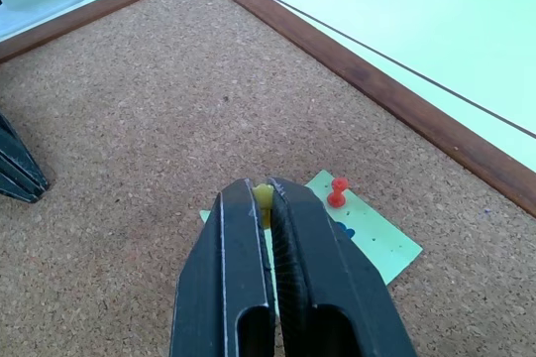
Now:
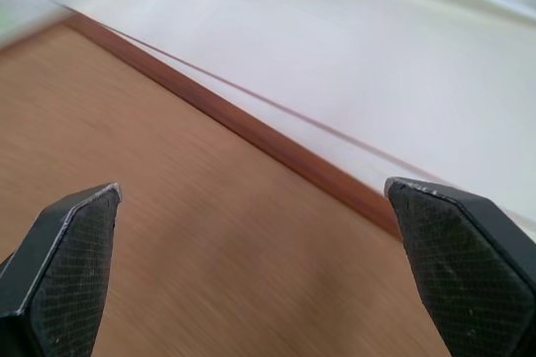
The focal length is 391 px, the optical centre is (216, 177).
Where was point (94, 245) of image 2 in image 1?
on the gripper
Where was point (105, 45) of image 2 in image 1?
out of view
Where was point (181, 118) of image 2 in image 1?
[336, 99]
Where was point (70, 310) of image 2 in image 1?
on the gripper
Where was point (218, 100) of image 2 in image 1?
[386, 80]
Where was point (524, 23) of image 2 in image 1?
out of view
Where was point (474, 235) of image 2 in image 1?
on the gripper
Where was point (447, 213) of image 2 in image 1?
on the gripper
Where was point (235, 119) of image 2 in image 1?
[410, 108]
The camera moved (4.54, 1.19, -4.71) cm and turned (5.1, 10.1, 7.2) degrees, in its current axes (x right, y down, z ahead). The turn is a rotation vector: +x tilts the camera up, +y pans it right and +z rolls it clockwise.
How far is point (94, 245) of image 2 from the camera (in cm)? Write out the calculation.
In image 1: it moves with the camera, so can't triangulate
Depth ≈ 8.2 cm
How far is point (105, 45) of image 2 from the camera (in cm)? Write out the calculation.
In image 1: out of view, so can't triangulate
Depth ≈ 31.9 cm
